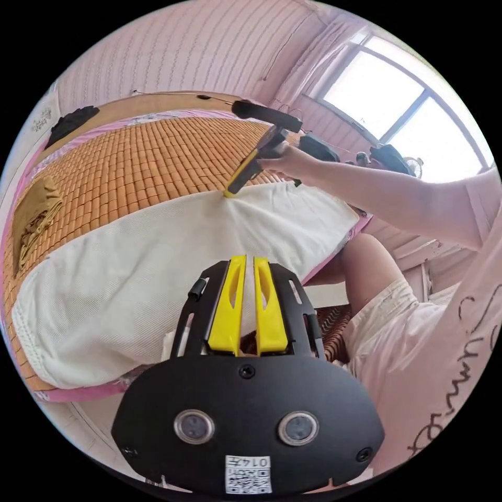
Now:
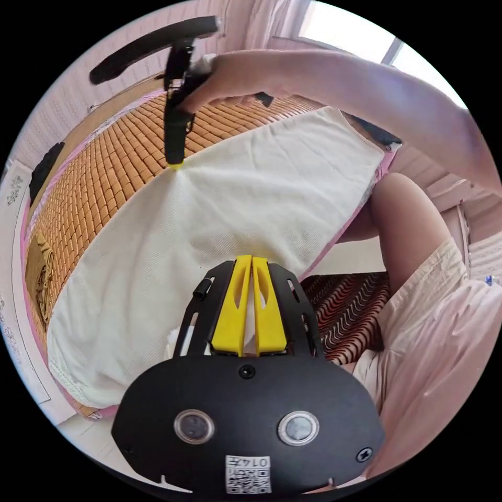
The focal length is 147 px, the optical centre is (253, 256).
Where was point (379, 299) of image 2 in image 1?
[343, 322]
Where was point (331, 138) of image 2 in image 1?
[324, 201]
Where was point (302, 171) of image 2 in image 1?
[301, 221]
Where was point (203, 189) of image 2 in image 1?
[239, 213]
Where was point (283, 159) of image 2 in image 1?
[290, 210]
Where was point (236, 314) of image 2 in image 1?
moved
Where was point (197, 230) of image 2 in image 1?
[232, 238]
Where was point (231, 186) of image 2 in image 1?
[257, 218]
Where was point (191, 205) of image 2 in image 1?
[229, 220]
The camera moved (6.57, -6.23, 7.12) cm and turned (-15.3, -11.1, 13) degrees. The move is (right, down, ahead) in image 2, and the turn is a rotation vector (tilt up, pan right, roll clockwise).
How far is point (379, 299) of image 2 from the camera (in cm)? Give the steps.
In image 1: (343, 322)
Lens distortion: too large to triangulate
Depth ≈ 23.1 cm
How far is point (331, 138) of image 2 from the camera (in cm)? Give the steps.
In image 1: (324, 201)
Lens distortion: too large to triangulate
Depth ≈ 26.0 cm
